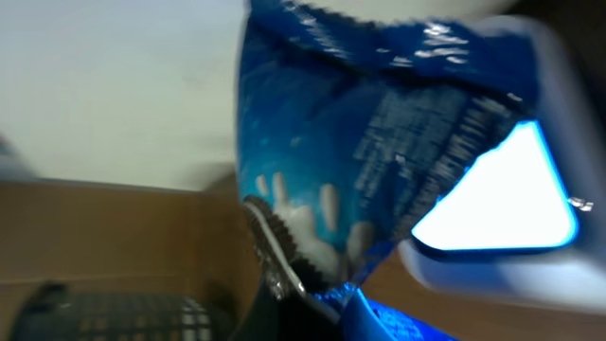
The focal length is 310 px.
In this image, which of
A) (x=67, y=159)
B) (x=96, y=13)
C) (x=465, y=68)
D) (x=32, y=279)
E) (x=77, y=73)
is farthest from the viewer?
(x=32, y=279)

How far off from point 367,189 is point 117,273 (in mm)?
853

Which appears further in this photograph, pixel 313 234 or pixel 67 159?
pixel 67 159

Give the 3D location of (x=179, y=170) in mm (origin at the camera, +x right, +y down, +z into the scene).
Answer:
(-250, 2, 635)

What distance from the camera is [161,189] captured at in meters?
0.828

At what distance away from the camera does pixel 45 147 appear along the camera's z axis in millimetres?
490

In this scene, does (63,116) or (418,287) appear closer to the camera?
(418,287)

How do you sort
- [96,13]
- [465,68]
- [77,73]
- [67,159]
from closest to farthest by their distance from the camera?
[465,68] → [96,13] → [77,73] → [67,159]

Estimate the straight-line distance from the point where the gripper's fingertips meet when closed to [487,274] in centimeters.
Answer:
7.9

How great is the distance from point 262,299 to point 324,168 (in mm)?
31

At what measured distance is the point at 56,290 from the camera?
46.6 cm

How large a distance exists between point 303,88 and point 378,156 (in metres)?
0.023

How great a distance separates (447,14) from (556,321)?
0.188 m

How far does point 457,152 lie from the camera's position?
62mm

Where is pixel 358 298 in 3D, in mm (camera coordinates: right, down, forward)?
(12, 28, 65)

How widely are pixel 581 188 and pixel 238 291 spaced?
1.638 feet

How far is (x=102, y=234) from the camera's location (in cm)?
74.2

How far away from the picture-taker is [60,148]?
0.494 m

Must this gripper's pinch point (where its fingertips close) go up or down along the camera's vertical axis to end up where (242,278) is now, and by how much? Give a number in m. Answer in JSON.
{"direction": "down", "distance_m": 0.145}

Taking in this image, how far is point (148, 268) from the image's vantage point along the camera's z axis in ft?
2.533

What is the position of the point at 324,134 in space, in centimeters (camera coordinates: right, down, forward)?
(0.5, -0.8, 6.6)

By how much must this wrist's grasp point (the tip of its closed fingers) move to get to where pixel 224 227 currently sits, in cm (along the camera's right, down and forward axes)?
(-15.0, 8.2, 51.9)

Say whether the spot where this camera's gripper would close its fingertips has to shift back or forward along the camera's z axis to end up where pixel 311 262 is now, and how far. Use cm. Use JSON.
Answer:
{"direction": "back", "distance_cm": 3.3}

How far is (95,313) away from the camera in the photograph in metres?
0.423

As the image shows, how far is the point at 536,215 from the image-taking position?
0.106 meters

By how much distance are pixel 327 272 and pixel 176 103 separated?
0.314m
